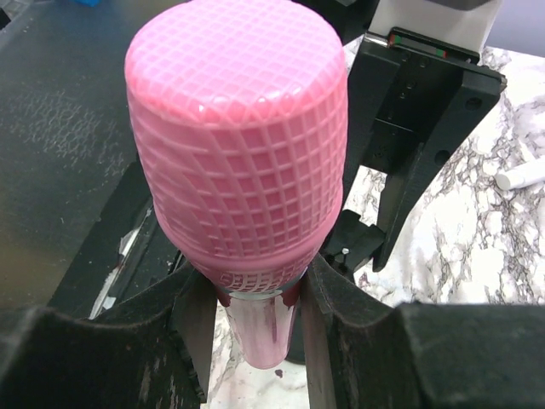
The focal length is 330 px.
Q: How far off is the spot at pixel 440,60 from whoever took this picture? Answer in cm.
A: 16.1 centimeters
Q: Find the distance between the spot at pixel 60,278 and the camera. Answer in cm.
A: 41.2 centimeters
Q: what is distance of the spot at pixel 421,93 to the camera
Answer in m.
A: 0.172 meters
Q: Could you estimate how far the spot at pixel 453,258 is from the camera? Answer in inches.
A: 16.9 inches
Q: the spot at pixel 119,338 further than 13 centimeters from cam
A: no
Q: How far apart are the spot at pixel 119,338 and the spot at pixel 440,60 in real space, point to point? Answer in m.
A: 0.177 meters
